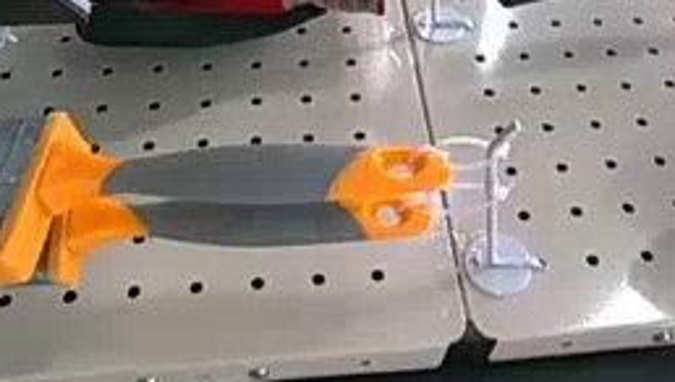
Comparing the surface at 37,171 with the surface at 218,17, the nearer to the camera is the surface at 37,171.
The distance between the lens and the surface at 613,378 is 0.27 metres.
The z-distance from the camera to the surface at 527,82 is 0.35 metres.
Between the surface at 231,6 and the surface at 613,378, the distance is 0.27 metres.
